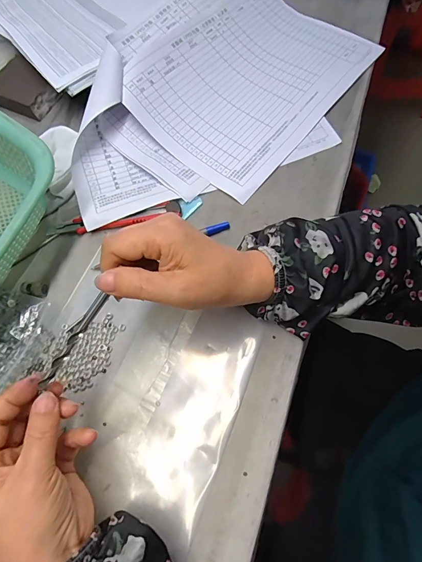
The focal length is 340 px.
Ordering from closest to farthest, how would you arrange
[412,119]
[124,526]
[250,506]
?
[124,526] < [250,506] < [412,119]

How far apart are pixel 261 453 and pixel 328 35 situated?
50.2 centimetres

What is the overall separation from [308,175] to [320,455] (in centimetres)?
33.3

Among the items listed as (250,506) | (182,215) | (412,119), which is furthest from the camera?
(412,119)

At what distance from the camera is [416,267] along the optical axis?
28.4 centimetres

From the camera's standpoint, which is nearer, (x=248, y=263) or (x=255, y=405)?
(x=248, y=263)

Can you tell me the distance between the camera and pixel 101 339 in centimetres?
32.5

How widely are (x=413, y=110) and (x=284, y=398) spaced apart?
133.8cm

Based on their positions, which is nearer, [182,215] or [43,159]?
[43,159]

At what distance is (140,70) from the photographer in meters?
0.374

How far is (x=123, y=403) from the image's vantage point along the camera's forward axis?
30.5cm

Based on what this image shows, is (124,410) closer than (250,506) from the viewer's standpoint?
No

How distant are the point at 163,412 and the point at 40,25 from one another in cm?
50.0

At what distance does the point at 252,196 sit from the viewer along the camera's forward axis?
36.5 cm

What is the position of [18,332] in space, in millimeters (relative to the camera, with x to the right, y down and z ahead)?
(-176, 46, 323)

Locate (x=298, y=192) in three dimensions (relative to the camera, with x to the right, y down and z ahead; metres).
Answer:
(0.095, -0.095, 0.363)

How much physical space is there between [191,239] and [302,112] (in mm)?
269

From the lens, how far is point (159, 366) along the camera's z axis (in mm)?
311

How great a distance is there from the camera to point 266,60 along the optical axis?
42.7 cm

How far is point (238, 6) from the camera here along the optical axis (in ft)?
1.409

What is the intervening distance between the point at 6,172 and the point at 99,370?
227 millimetres

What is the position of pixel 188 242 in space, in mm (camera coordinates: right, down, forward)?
(-15, -26, 228)

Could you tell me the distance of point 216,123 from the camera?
1.301 ft
